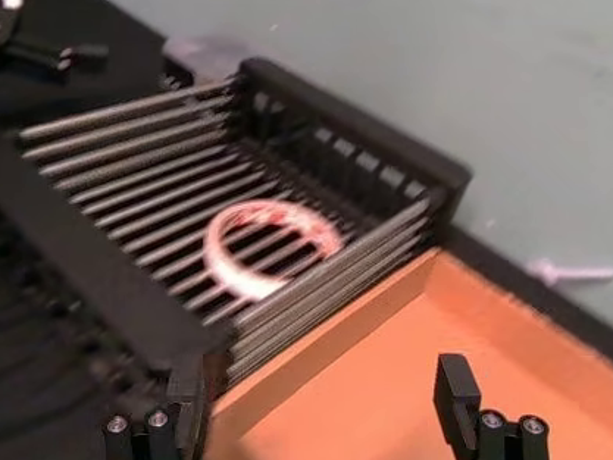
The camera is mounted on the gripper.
[request] Give the 3D distance separating the black box at (x=47, y=219) and the surface at (x=403, y=275). (in meters) A rough figure will do.
[reply] 0.21 meters.
[request] Assess if the black box at (x=47, y=219) is at a larger distance from the camera than the brown box at (x=387, y=412).
[reply] No.
[request] What's the extra depth of the surface at (x=134, y=212) beyond the surface at (x=135, y=265), in meters? A rough figure will do.
[reply] 0.15 meters.
[request] How much more distant from the viewpoint is the surface at (x=159, y=78) than the white tape at (x=221, y=252), in meters? A rough figure will do.
[reply] 0.26 meters.
[request] Find which of the surface at (x=406, y=125) and the surface at (x=515, y=381) lies farther from the camera.
[reply] The surface at (x=406, y=125).
